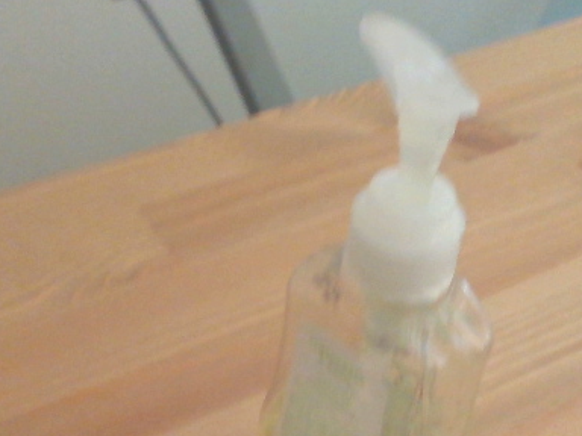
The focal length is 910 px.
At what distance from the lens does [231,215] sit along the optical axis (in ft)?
1.41

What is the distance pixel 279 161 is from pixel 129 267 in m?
0.10

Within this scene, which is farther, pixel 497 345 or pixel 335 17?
pixel 335 17

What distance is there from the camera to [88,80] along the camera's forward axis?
75.8 centimetres

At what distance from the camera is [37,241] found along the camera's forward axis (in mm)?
411

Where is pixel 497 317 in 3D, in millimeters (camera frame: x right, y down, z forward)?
(89, 43, 395)

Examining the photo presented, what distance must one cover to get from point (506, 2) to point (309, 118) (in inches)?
21.55

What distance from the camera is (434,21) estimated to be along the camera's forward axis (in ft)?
3.05

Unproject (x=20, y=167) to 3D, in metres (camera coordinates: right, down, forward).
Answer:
(-0.229, -0.043, 0.779)

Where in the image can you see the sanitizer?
(381, 403)

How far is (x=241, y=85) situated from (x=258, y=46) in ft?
0.09

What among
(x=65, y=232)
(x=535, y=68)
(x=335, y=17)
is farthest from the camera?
(x=335, y=17)

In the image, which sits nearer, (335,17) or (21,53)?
(21,53)

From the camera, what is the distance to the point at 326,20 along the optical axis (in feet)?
2.82

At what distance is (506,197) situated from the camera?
1.485 feet

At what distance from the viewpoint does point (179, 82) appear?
80.3 centimetres

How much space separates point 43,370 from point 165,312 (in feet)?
0.18

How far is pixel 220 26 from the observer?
549 mm
